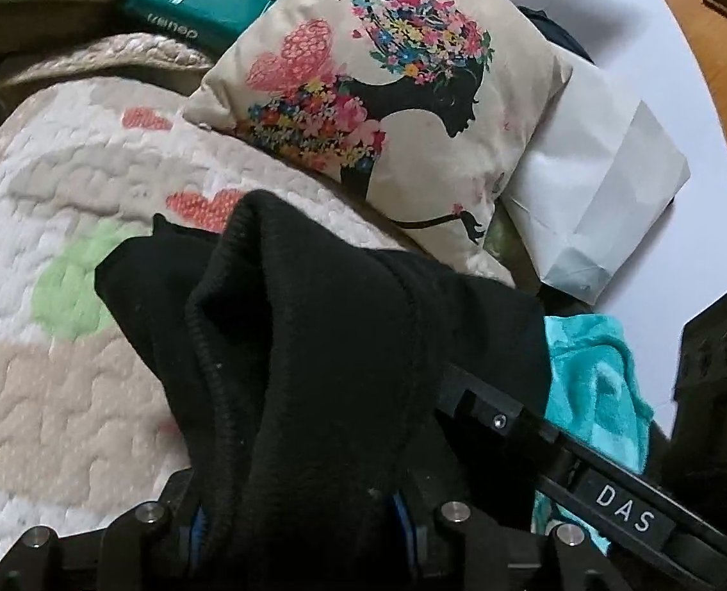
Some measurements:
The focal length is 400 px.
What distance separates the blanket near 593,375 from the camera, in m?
0.395 m
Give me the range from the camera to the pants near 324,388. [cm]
8.3 cm
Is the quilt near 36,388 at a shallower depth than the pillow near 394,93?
Yes
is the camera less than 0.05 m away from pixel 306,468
No
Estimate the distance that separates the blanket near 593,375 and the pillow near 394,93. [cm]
36.6 cm
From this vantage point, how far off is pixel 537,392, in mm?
147 mm
